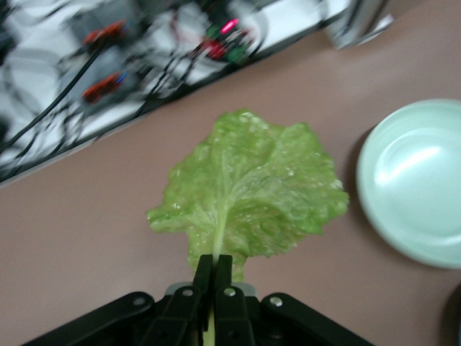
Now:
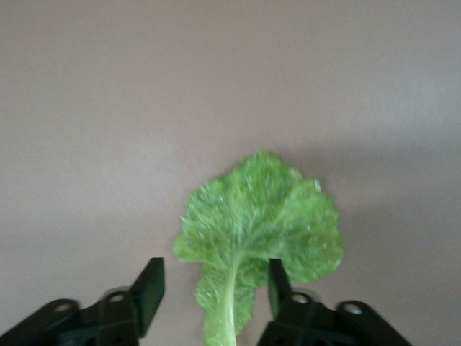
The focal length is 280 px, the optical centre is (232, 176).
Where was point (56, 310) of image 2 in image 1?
on the gripper
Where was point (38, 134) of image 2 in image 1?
out of view
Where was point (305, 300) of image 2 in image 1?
on the gripper
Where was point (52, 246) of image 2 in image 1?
out of view
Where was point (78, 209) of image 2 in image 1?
out of view
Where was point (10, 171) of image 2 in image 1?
out of view
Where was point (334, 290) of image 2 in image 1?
out of view
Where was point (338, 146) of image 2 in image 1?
out of view
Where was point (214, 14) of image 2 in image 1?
[103, 287]
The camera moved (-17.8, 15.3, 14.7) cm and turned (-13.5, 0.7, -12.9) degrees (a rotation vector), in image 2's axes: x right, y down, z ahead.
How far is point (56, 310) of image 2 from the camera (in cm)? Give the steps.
Same point in image 1: it moves with the camera, so can't triangulate
Depth ~ 10.3 cm
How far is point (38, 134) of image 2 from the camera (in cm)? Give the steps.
Same point in image 1: out of view, so can't triangulate
Depth ~ 24.6 cm
